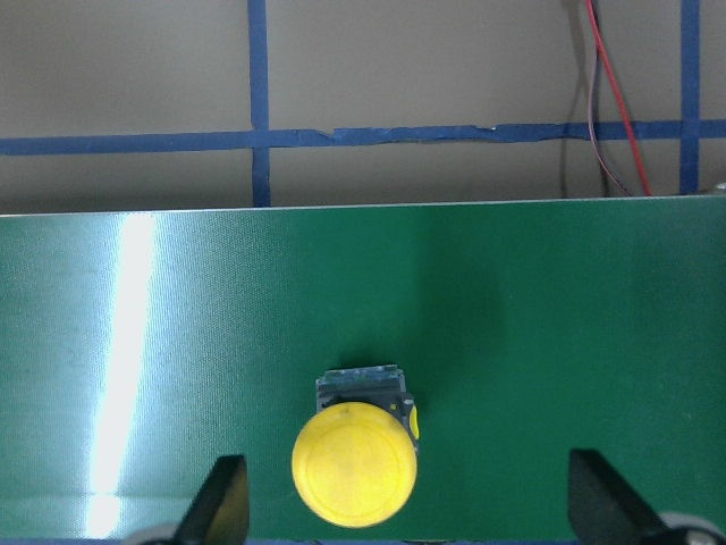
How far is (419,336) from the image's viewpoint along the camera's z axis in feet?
0.756

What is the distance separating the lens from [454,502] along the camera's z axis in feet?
0.764

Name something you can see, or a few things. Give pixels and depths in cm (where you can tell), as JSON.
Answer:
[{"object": "red wire", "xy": [621, 102]}, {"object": "button", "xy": [354, 463], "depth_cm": 17.0}]

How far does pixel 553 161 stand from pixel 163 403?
23.4 centimetres

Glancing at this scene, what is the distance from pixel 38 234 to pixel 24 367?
6.2 cm

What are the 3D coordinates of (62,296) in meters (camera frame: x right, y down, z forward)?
(-0.137, 0.011, 0.238)

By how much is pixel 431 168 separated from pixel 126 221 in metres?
0.158

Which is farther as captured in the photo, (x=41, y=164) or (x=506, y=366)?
(x=41, y=164)

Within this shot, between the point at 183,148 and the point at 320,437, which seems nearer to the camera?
the point at 320,437

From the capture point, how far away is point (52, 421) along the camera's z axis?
24.2 centimetres

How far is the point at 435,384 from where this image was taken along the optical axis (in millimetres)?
232

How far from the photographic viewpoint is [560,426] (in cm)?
23.0

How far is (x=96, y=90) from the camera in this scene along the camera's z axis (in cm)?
29.8

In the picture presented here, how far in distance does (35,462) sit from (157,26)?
0.234m

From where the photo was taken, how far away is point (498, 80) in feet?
0.943

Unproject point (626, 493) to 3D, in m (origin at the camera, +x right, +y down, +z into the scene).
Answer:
(0.059, 0.050, 0.119)

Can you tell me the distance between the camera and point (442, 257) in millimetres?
227

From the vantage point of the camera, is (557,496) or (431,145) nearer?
(557,496)
